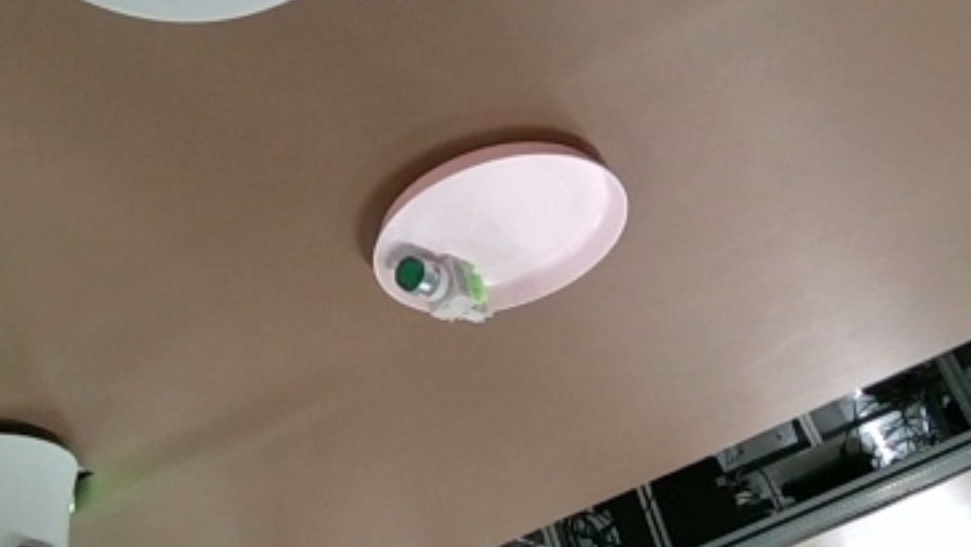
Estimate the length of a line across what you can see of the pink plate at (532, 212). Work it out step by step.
Physical size ~ 17.6 cm
Opposite edges: (382, 228), (622, 228)
Size in the image = 622 - 382 = 240 px
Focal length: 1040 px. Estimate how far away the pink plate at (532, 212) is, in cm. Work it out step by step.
Depth = focal length * physical size / size in the image = 1040 * 17.6 / 240 = 76.3 cm
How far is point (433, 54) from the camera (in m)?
0.577
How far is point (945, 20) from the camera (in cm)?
70.3
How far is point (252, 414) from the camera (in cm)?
85.7
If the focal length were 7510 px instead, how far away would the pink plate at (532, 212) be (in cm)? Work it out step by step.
Depth = focal length * physical size / size in the image = 7510 * 17.6 / 240 = 550.7 cm
